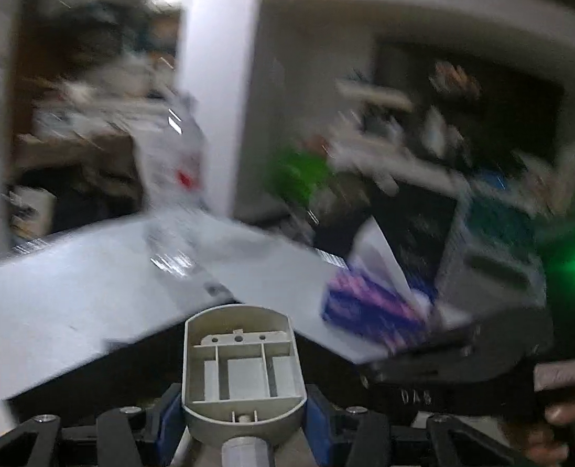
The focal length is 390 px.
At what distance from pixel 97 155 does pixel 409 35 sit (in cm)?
149.8

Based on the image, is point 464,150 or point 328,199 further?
point 328,199

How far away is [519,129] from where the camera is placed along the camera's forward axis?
57.62 inches

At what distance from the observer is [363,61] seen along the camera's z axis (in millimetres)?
1842

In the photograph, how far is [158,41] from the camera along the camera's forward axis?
190.4cm

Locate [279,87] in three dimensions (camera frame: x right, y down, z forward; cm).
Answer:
(-2.7, -73.4, 186.3)

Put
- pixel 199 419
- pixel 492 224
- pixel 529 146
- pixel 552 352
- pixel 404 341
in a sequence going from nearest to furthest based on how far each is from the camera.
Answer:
1. pixel 199 419
2. pixel 552 352
3. pixel 404 341
4. pixel 492 224
5. pixel 529 146

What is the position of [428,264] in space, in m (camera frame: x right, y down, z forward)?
(0.561, 0.106, 1.485)

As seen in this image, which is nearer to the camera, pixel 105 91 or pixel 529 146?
pixel 529 146

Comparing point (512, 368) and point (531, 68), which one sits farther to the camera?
point (531, 68)

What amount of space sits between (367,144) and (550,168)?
808mm

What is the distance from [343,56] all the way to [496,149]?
89.4 centimetres

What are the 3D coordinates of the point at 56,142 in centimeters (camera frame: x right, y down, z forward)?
(-63.2, -28.4, 94.8)

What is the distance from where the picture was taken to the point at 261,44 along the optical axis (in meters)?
1.664

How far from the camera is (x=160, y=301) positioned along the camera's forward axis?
1.323 feet

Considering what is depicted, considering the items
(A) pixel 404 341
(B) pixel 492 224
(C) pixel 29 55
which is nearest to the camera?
(A) pixel 404 341

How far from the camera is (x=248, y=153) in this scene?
5.968ft

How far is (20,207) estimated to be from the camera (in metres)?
0.918

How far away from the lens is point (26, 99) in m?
2.533

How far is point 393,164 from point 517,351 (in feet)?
4.729

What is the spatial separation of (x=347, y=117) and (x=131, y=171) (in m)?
0.917

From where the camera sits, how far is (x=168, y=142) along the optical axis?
42.8 centimetres

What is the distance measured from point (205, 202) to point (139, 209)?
67.3 cm
